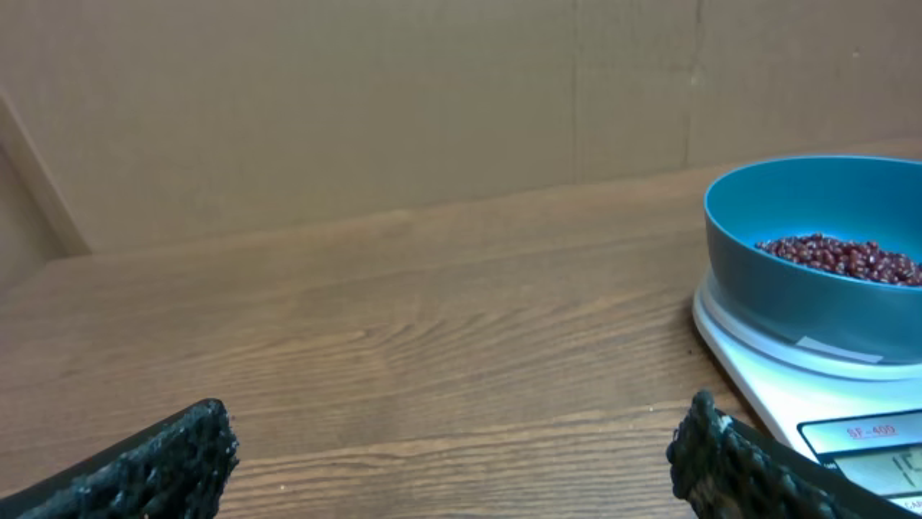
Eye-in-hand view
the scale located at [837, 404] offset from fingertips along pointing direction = 0.123 m
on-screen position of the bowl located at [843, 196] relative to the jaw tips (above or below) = Above
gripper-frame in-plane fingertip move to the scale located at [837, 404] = Right by 0.205 m / down by 0.110 m
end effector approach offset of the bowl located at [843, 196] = 0.250 m
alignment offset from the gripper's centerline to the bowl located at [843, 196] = Right by 0.274 m / down by 0.033 m
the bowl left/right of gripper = Right
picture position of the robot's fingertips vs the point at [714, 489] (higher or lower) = Higher
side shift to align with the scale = Right by 0.205 m
